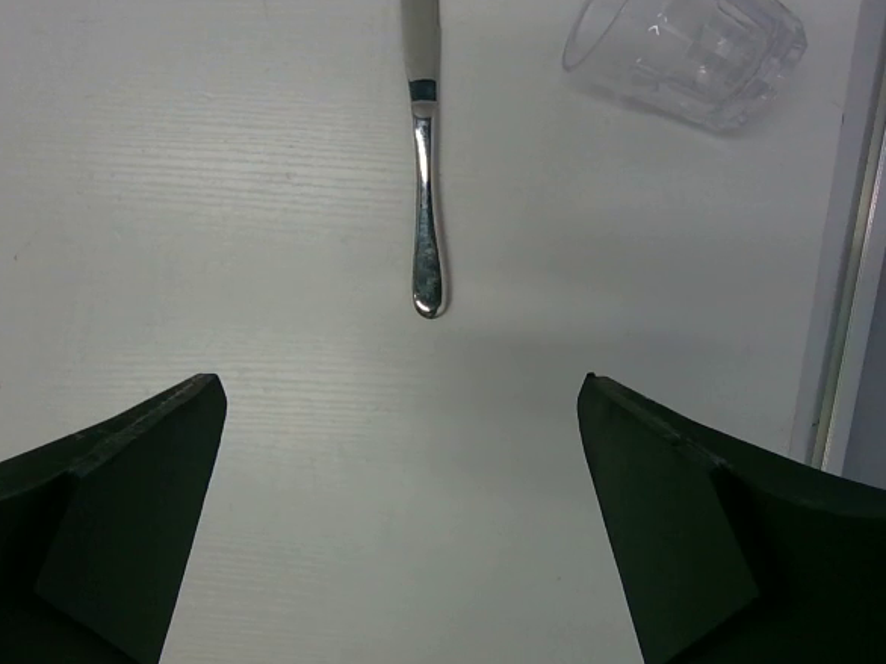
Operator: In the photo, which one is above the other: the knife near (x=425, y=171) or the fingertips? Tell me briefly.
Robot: In the photo, the knife near (x=425, y=171) is above the fingertips.
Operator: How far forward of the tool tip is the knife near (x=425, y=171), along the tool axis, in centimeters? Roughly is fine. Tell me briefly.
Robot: Along the tool axis, the knife near (x=425, y=171) sits beyond the tool tip by 14 cm.
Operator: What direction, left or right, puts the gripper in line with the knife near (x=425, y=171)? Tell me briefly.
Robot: To center on the knife near (x=425, y=171), the arm must translate right.
